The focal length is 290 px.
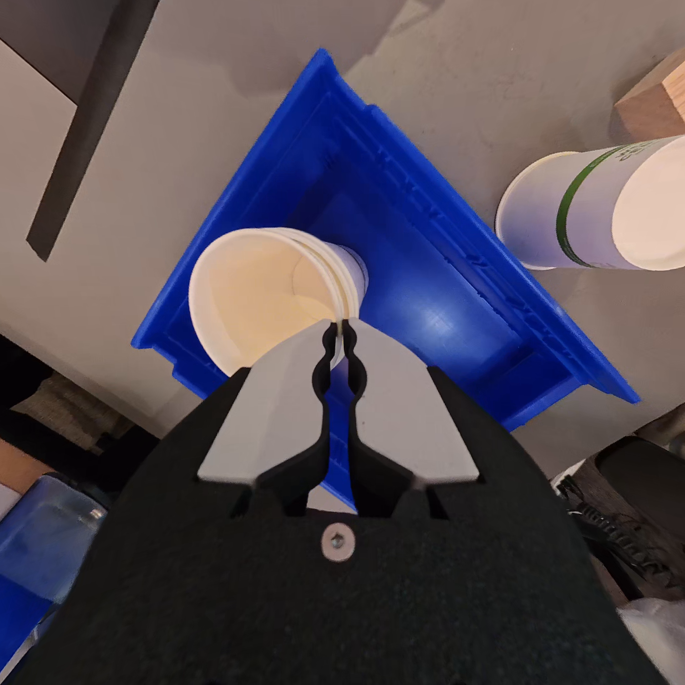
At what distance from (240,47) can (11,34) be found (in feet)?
0.61

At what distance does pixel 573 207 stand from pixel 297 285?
0.17 meters

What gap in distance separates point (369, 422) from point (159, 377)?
1.122 feet

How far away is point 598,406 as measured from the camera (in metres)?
0.30

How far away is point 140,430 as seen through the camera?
0.46m

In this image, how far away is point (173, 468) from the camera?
0.211ft

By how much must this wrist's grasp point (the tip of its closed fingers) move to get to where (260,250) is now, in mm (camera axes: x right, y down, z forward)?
(-41, -38, 4)

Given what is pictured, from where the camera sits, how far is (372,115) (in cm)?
14.5

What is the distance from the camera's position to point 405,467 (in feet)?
0.21

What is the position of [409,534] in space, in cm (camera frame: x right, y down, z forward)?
(1.2, 3.3, 5.0)

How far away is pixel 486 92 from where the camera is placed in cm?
21.6

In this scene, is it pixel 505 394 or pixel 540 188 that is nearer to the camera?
pixel 540 188

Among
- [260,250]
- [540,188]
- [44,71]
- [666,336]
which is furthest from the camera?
[666,336]

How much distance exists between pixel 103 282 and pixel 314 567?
14.30 inches

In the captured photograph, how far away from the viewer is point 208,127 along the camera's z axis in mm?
240

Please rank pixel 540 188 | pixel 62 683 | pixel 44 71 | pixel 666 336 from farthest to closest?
pixel 666 336, pixel 44 71, pixel 540 188, pixel 62 683

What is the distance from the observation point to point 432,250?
25.9 centimetres

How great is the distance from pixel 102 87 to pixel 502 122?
0.32 meters

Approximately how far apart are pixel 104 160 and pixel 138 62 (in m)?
0.08

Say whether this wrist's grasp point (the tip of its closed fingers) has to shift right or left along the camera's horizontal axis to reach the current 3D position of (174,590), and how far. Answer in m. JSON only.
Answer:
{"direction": "left", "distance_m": 0.024}

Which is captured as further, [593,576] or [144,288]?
[144,288]

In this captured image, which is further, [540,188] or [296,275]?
[540,188]

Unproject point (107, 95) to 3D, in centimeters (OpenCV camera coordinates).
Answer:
(-19.3, -20.3, 23.7)

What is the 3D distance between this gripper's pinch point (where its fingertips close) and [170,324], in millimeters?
154

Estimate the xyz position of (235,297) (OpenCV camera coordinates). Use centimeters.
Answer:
(-5.9, -2.5, 15.9)

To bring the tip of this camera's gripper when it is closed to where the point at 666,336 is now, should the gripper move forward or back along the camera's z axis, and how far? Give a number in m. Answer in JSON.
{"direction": "forward", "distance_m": 0.127}

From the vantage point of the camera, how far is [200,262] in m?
0.14
